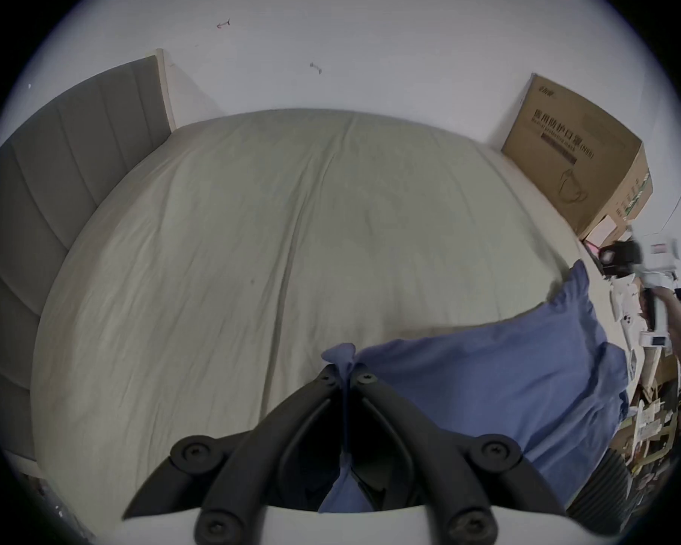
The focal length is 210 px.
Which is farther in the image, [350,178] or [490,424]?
[350,178]

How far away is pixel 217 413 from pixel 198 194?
1.066ft

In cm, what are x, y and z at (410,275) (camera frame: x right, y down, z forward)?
(8.0, 0.3, 23.5)

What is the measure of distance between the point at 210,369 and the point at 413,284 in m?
0.22

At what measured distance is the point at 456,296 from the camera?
8.84 inches

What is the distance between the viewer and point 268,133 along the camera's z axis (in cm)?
45.7

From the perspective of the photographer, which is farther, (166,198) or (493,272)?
(166,198)

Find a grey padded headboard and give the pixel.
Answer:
(61,184)

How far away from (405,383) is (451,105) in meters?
1.00

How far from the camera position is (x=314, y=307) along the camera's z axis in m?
0.20

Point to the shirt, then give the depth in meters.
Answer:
(491, 379), 0.155 meters

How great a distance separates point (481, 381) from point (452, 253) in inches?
6.67

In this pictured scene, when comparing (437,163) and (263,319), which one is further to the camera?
(437,163)

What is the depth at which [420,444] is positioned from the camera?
0.05 m

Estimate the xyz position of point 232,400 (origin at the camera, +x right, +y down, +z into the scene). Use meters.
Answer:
(-0.091, 0.107, 0.143)

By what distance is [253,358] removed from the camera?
16.7cm

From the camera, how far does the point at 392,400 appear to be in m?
0.07

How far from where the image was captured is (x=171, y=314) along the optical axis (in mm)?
178

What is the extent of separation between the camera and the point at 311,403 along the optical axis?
0.230 feet
